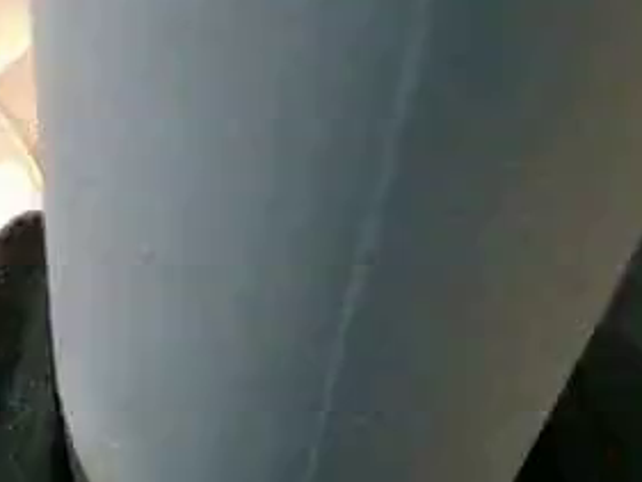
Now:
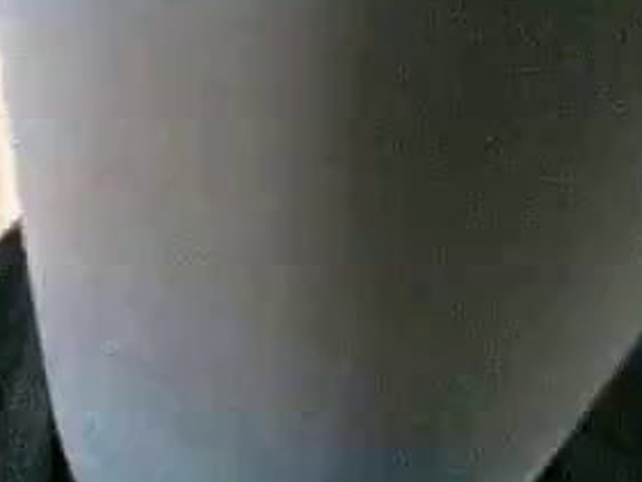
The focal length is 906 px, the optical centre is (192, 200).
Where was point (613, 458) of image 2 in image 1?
on the gripper
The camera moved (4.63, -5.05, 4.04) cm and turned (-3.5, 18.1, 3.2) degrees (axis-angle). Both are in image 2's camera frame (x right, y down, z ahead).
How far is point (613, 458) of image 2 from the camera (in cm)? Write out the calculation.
Match in image 1: it moves with the camera, so can't triangulate
Estimated depth ≈ 7.2 cm
